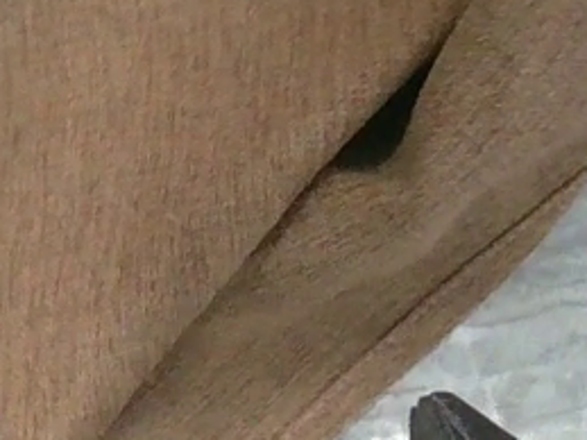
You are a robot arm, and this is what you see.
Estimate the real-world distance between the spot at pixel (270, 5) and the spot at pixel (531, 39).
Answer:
5.8 cm.
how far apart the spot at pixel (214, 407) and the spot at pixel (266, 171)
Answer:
5.6 cm.
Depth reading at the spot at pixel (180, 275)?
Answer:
21.9 cm.
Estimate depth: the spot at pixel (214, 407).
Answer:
22.4 cm.
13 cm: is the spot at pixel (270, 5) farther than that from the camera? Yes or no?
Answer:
Yes.
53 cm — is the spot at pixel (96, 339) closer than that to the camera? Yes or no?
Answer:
Yes.
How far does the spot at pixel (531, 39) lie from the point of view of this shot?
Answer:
19.4 cm.
